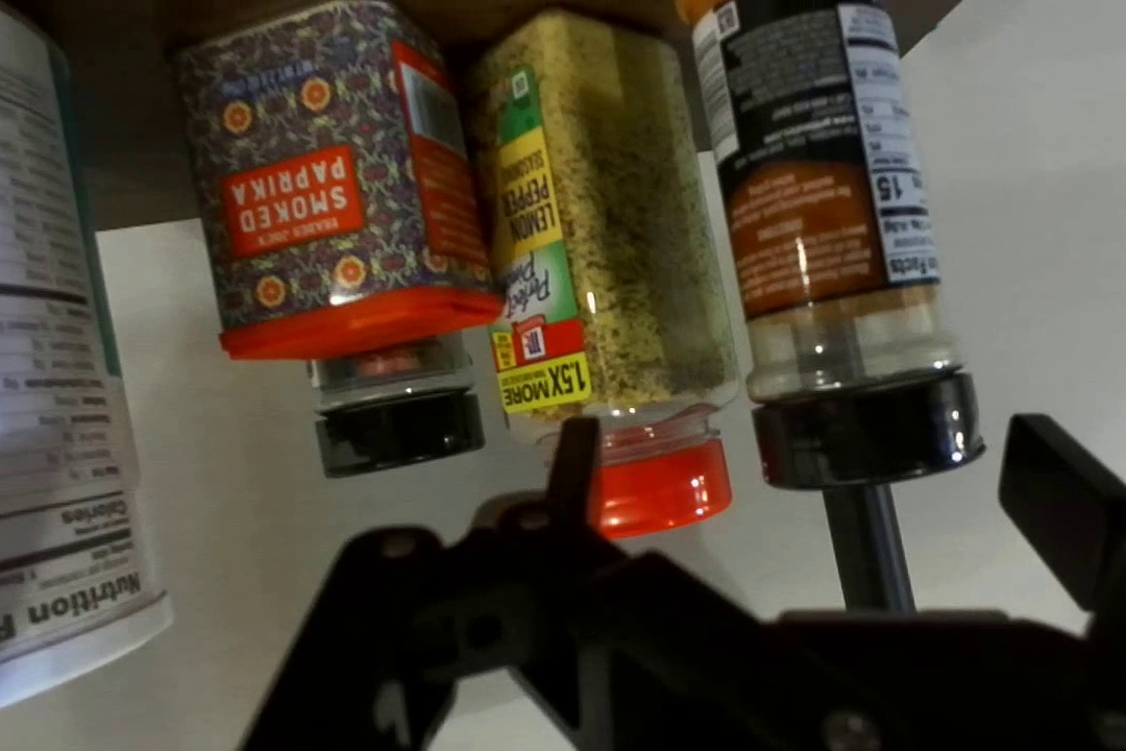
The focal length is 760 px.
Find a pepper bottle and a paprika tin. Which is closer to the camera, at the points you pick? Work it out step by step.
Pepper bottle: pixel (630, 249), depth ≈ 21.3 cm
Paprika tin: pixel (307, 136), depth ≈ 18.7 cm
Depths: 18.7 < 21.3
Closer: paprika tin
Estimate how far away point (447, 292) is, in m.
0.19
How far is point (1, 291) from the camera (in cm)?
15.0
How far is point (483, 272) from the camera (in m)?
0.21
